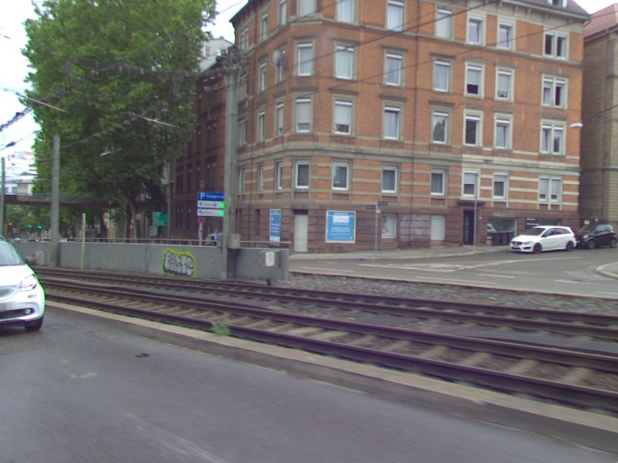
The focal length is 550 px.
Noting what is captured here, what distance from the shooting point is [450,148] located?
35239mm

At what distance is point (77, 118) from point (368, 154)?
21507mm

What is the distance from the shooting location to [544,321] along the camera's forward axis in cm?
972

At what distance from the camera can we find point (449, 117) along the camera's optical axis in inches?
1390

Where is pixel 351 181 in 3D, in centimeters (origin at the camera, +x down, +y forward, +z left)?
(-301, 3375, -267)

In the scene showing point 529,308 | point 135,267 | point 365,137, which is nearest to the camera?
point 529,308

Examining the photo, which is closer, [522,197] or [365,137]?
[365,137]

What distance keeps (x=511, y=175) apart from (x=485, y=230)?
4.31 m

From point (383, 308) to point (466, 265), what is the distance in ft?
48.9

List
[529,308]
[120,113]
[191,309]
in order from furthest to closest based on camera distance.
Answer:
1. [120,113]
2. [191,309]
3. [529,308]

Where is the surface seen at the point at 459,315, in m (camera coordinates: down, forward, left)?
(1.64, 10.71, -3.00)

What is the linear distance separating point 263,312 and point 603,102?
38123mm

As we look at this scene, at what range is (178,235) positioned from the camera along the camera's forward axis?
6011cm

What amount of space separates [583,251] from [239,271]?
23.5m

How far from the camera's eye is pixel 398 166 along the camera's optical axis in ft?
114

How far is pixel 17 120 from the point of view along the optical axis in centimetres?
2024

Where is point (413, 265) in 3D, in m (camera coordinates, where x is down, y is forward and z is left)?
(1.60, 25.90, -5.03)

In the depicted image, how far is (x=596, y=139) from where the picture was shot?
4040 centimetres

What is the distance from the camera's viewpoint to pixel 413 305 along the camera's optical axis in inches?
471

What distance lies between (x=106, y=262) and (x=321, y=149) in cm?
1316

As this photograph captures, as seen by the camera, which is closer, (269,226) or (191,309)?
(191,309)

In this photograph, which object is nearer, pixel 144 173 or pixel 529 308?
pixel 529 308

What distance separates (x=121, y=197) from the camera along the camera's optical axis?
196 ft
